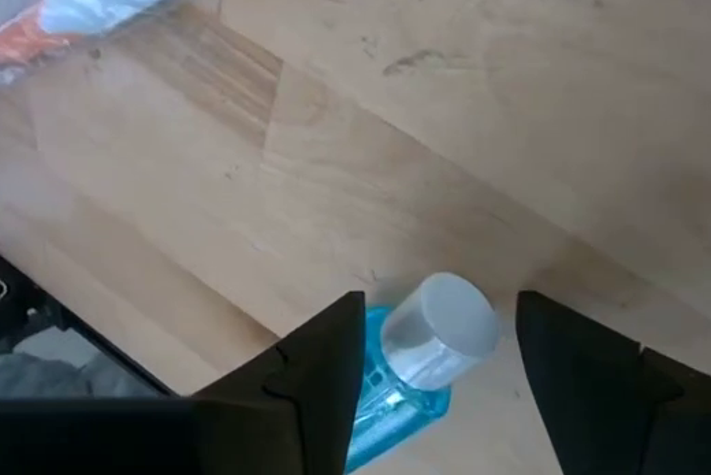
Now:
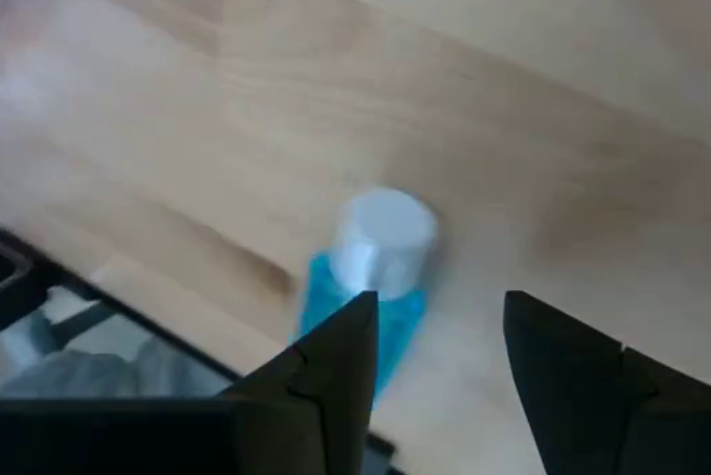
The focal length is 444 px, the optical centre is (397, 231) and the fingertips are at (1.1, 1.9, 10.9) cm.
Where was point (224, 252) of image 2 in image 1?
[227, 315]
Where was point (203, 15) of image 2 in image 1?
[254, 114]
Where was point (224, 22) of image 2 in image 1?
[273, 124]
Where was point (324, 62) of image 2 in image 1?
[364, 177]
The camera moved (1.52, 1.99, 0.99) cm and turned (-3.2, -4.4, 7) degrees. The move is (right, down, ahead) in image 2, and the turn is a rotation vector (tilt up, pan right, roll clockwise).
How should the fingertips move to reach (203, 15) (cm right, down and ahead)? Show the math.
Match in image 1: (254, 114)
Lens distortion: small
Corrected for the turn = (254, 114) rotated by (3.2, 4.4, -7) degrees = (274, 106)
Shift in y = 106 - 15 = 91 px
Pixels from centre = 106 - 231 = -125 px
Depth = (focal length * move down - pixels from centre * move ahead) / shift = (444 * 1.99 - (-125) * 0.99) / 91 = (883.56 - (-123.75)) / 91 = 1007.31 / 91 = 11.1 cm
Right of the camera = (x - centre x) * depth / focal length = (203 - 397) * 11.1 / 444 = -4.9 cm
Down from the camera = (y - centre y) * depth / focal length = (15 - 231) * 11.1 / 444 = -5.4 cm
From the fingertips = (right, down, depth) - fingertips = (-4.9, -5.4, 11.1) - (1.1, 1.9, 10.9) = (-6.0, -7.3, 0.2) cm
Between the fingers? no
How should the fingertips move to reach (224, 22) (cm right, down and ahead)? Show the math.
Match in image 1: (273, 124)
Lens distortion: small
Corrected for the turn = (273, 124) rotated by (3.2, 4.4, -7) degrees = (294, 114)
Shift in y = 114 - 22 = 92 px
Pixels from centre = 114 - 231 = -117 px
Depth = (focal length * move down - pixels from centre * move ahead) / shift = (444 * 1.99 - (-117) * 0.99) / 92 = (883.56 - (-115.83)) / 92 = 999.39 / 92 = 10.9 cm
Right of the camera = (x - centre x) * depth / focal length = (224 - 397) * 10.9 / 444 = -4.2 cm
Down from the camera = (y - centre y) * depth / focal length = (22 - 231) * 10.9 / 444 = -5.1 cm
From the fingertips = (right, down, depth) - fingertips = (-4.2, -5.1, 10.9) - (1.1, 1.9, 10.9) = (-5.3, -7.0, 0.0) cm
Between the fingers? no
